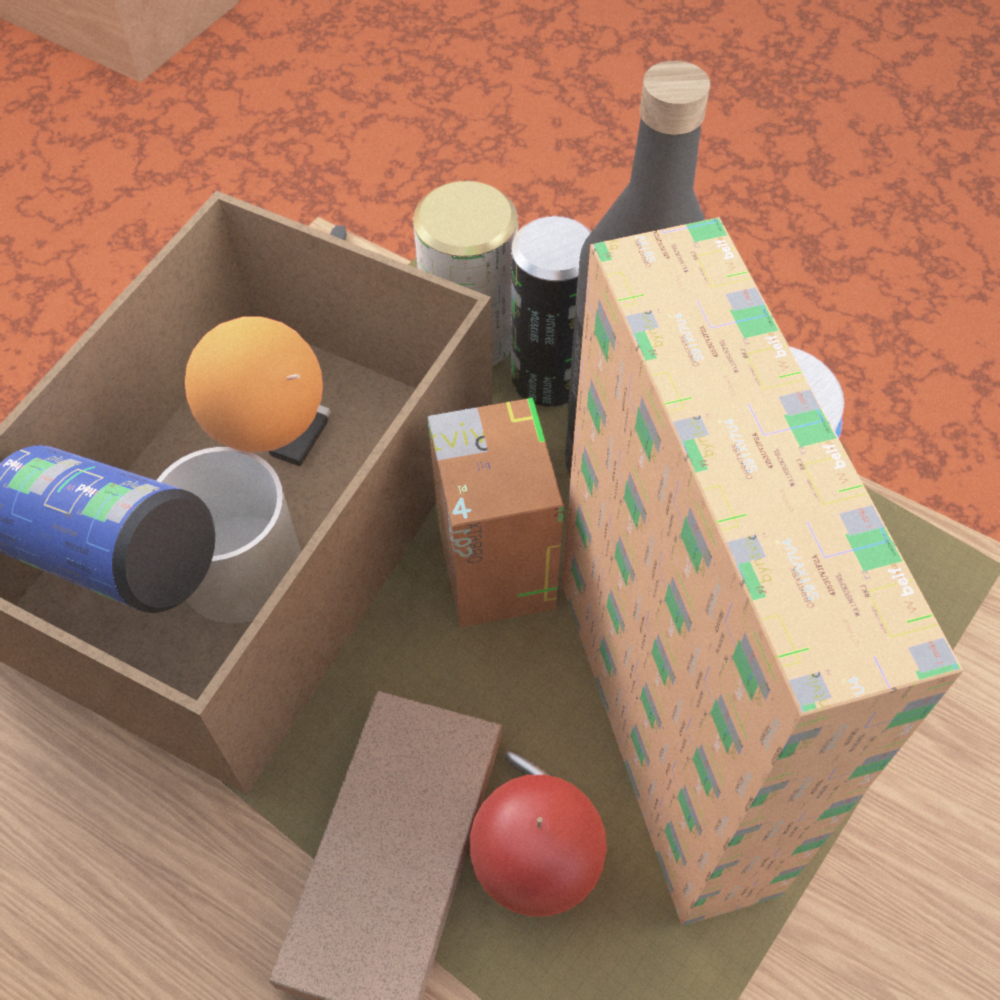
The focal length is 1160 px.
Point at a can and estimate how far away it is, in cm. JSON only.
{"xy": [104, 528], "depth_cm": 57.7}
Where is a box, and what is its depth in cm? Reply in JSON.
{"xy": [497, 511], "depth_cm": 61.4}
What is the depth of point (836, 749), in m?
0.410
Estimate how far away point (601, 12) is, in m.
2.538
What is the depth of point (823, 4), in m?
2.549
